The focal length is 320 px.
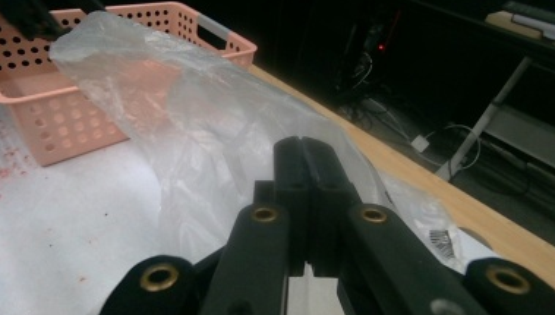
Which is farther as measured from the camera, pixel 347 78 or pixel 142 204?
pixel 347 78

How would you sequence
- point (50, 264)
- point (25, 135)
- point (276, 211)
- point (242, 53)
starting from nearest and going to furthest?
point (276, 211) → point (50, 264) → point (25, 135) → point (242, 53)

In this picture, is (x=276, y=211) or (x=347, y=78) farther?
(x=347, y=78)

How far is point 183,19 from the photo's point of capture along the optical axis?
513 millimetres

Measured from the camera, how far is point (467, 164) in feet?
5.048

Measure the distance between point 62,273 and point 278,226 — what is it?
25.0cm

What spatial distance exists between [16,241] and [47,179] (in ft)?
0.229

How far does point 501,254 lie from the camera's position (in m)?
0.355

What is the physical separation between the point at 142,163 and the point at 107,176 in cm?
3.7

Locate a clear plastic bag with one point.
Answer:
(185, 104)

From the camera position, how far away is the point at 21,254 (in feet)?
0.810

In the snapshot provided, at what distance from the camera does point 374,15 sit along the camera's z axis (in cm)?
172.4

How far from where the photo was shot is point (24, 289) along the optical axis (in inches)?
8.98

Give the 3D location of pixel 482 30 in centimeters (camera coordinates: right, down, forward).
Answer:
(56.5, -35.1, 87.2)

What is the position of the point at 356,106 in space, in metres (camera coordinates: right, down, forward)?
(0.475, -0.308, 1.914)

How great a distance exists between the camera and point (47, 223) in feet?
0.888

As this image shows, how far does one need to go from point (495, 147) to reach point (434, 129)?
0.292m

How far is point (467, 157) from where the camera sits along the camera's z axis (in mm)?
1540
